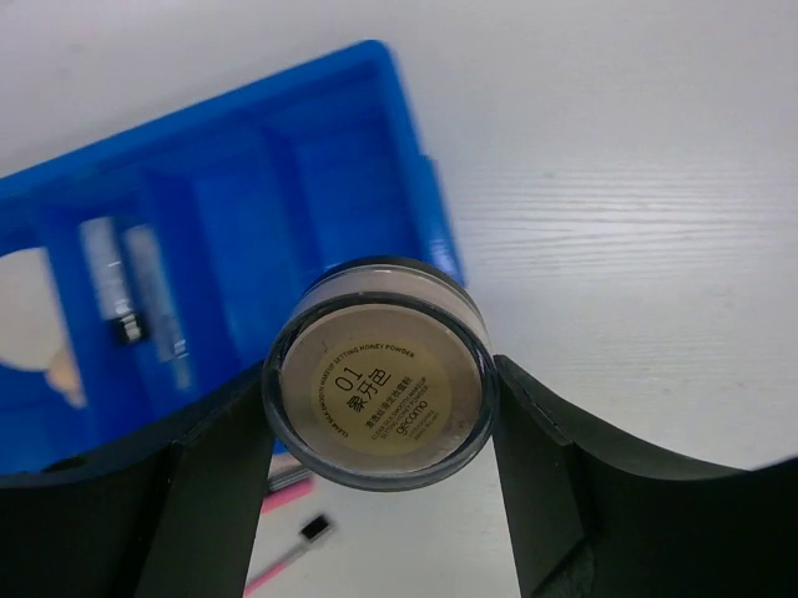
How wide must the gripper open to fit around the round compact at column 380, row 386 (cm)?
5.9

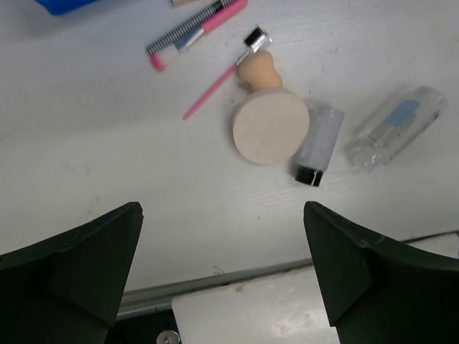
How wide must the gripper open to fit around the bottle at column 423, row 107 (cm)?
3.9

